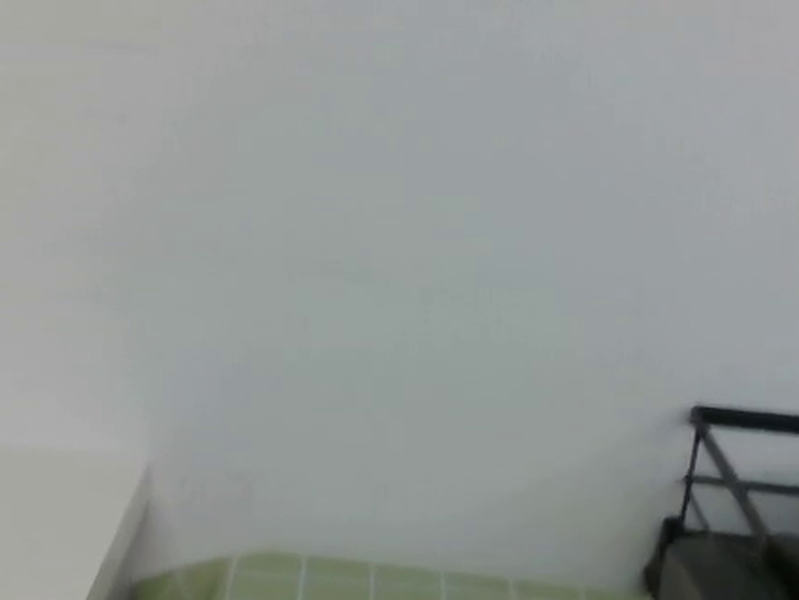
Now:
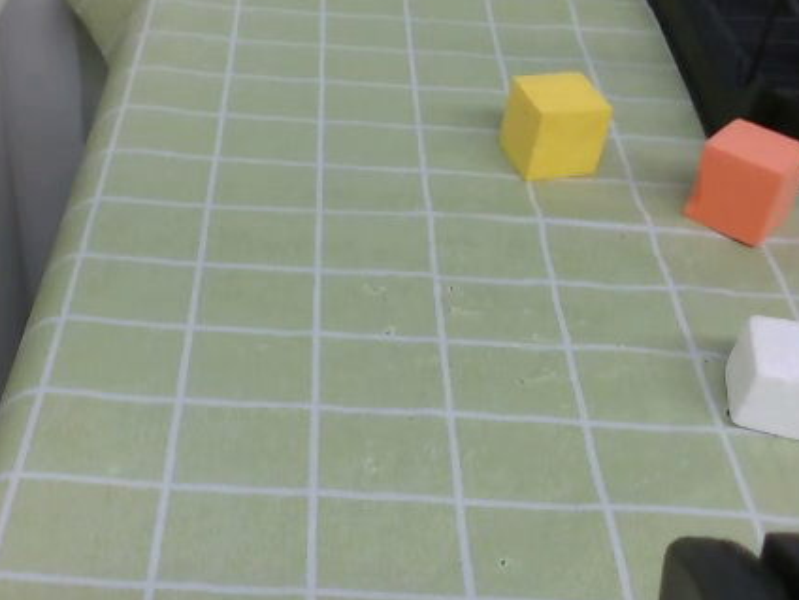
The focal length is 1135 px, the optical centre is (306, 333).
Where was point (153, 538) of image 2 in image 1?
out of view
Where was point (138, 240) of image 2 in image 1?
out of view
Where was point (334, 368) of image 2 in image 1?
out of view
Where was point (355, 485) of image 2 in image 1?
out of view
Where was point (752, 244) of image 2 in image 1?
out of view
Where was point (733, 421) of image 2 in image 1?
out of view
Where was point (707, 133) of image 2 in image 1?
out of view
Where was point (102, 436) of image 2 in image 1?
out of view
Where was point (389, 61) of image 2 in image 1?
out of view
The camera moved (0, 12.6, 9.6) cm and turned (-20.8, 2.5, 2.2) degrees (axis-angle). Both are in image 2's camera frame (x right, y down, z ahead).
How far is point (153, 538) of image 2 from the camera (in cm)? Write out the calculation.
Same point in image 1: out of view, so can't triangulate
Depth ≈ 36.7 cm
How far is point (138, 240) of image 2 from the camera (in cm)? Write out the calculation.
Same point in image 1: out of view, so can't triangulate
Depth ≈ 49.9 cm
